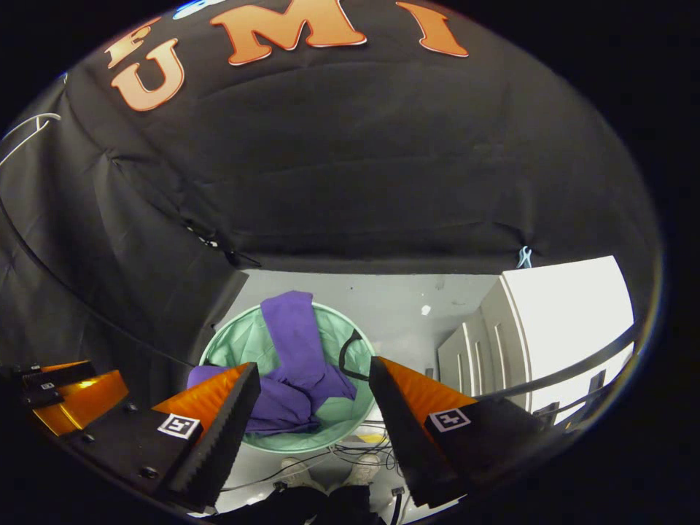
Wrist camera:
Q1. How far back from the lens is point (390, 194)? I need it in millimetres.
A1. Around 768 mm.

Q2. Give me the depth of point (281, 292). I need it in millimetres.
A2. Around 1169 mm.

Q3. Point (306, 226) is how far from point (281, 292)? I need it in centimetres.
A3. Around 44.8 cm.

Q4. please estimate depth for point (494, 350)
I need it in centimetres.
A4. Around 37.7 cm.

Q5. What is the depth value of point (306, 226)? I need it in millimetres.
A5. Around 946 mm.

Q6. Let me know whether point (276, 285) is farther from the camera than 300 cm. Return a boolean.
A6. False

